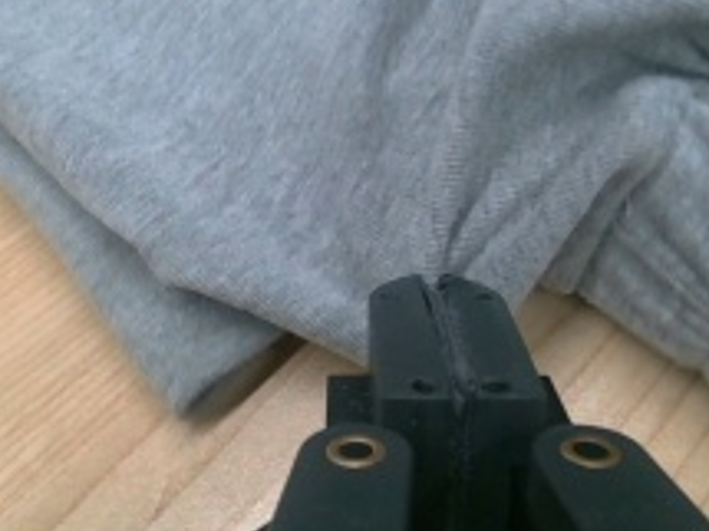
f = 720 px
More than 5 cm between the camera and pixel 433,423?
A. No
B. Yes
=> B.
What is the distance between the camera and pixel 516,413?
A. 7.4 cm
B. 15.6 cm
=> A.
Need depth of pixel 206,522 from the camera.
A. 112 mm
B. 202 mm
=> A.
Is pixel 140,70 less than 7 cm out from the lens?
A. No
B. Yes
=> A.
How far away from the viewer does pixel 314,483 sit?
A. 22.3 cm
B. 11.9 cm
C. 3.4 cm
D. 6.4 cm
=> D.
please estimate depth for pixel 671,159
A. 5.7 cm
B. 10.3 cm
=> B.
